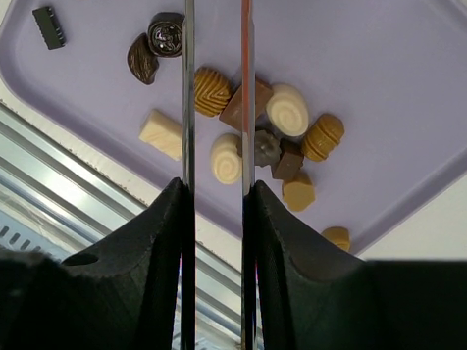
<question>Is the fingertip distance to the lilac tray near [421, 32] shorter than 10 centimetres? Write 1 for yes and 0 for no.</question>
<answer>0</answer>
